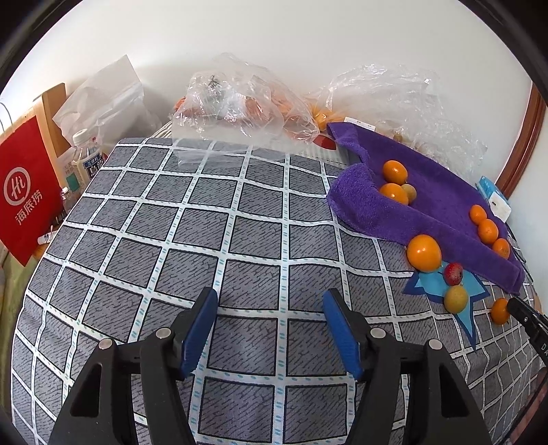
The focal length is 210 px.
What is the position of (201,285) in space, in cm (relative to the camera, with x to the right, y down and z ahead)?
(-4.3, 3.0, 12.3)

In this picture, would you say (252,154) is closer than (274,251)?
No

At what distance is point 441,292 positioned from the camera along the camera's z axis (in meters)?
0.144

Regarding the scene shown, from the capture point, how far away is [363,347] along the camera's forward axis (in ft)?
0.220

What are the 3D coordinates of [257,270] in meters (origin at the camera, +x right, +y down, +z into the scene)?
(-0.009, 0.021, 0.136)

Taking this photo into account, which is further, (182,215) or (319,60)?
(319,60)

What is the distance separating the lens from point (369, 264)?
153 millimetres

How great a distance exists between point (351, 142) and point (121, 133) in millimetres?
401

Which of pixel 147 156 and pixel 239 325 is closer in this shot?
pixel 239 325

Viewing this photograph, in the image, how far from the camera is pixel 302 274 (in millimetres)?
138

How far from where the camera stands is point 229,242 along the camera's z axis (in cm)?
14.7

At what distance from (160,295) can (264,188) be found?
12.7cm

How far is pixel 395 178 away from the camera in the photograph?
22.4cm

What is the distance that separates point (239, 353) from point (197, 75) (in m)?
0.362

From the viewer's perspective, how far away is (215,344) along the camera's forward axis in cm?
10.2

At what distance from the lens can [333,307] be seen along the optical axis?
0.098 m

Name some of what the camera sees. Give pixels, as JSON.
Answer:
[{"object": "red paper bag", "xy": [24, 192]}]

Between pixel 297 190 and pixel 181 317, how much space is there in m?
0.153
